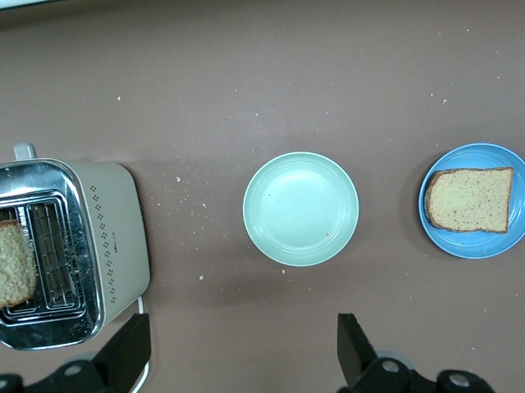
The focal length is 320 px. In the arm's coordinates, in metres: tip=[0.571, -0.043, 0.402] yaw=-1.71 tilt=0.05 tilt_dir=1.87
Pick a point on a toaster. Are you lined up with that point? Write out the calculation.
Toaster: at (75, 209)
Going straight down, the gripper lands at: (271, 209)
Offset right in the image ≈ -0.240 m
Offset up in the image ≈ 0.028 m
Image right, in the arm's axes = (cos(yaw), sin(yaw)) = (cos(-1.71), sin(-1.71)) = (-0.139, -0.990)
Image up, in the arm's axes = (-sin(yaw), cos(yaw)) = (0.990, -0.139)
Move = offset right × image right + offset up × image up = -0.240 × (-0.139, -0.990) + 0.028 × (0.990, -0.139) = (0.061, 0.234) m
New position = tip + move = (0.571, -0.043) + (0.061, 0.234) = (0.632, 0.191) m
Length of the move = √(0.061² + 0.234²) = 0.242 m
Lined up (within 0.02 m)? 0.242 ≥ 0.02, so no
